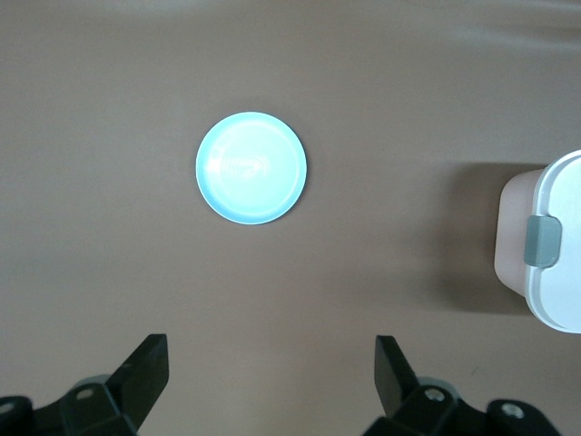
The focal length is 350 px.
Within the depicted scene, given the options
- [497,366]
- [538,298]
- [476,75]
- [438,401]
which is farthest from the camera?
[497,366]

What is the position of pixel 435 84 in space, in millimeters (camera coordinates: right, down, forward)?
(235, -228, 578)

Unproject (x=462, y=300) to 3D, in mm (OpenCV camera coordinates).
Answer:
(294, 136, 608)

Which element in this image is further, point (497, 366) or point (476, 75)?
point (497, 366)

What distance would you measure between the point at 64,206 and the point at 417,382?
2.222 ft

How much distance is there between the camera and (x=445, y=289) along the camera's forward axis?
23.90 inches

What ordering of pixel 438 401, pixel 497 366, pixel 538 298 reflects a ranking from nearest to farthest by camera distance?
pixel 438 401, pixel 538 298, pixel 497 366

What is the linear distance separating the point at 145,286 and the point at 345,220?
373 millimetres

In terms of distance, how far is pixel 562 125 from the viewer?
1.889 ft

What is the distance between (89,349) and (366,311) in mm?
509

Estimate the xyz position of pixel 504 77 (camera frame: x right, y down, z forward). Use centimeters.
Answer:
(34.7, -23.7, 57.3)

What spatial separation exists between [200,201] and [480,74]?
51.5 cm

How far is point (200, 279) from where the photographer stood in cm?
62.2

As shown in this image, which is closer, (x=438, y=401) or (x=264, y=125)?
(x=438, y=401)

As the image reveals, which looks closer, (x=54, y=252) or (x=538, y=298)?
(x=538, y=298)

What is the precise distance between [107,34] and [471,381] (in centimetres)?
87.1

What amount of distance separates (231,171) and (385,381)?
50.4cm

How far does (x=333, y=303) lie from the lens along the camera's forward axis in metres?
0.62

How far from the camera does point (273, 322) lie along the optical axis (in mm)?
623

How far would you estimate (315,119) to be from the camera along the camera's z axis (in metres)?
0.59

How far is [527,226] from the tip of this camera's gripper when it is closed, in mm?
431

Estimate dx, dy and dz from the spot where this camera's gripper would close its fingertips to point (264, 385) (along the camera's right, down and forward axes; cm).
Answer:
(-4.2, 23.4, 47.0)

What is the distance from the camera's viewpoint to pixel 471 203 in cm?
59.3

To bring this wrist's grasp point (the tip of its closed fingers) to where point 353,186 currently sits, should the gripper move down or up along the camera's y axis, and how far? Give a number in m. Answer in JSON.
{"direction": "up", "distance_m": 0.122}

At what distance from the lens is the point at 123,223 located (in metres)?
0.62

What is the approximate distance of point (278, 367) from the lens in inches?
24.81

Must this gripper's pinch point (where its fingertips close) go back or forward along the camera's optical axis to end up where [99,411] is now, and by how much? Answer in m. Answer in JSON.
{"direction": "back", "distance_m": 0.069}
